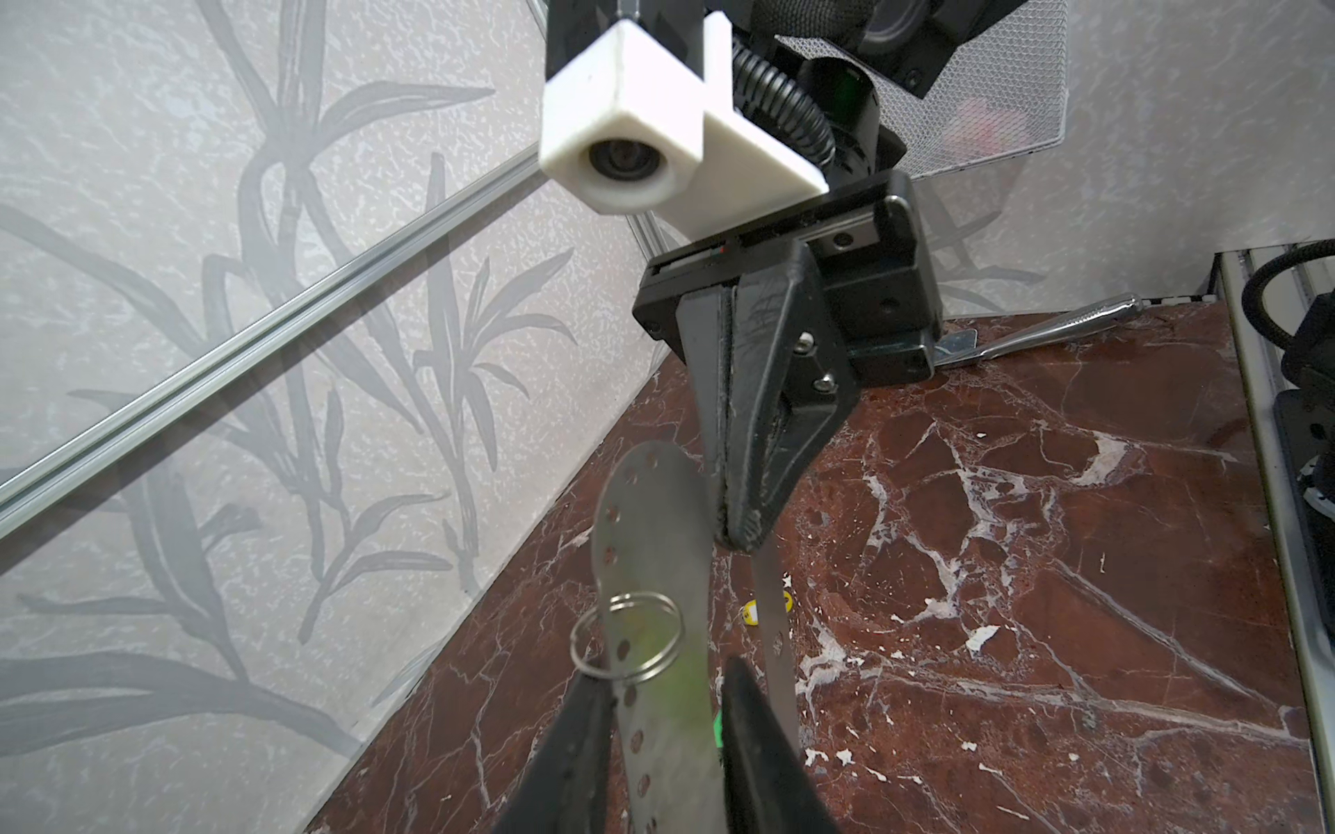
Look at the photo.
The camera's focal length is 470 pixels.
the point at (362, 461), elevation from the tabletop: 0.220 metres.
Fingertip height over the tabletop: 0.321 metres.
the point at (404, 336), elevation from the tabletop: 0.297 metres.
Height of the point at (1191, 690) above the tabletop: 0.000 metres.
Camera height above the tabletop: 0.408 metres.
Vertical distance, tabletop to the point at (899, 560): 0.000 metres.
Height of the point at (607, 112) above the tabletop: 0.404 metres.
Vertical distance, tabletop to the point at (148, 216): 0.504 metres.
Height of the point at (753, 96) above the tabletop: 0.387 metres.
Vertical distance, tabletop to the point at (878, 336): 0.304 metres.
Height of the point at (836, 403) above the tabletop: 0.293 metres.
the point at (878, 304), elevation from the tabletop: 0.318 metres.
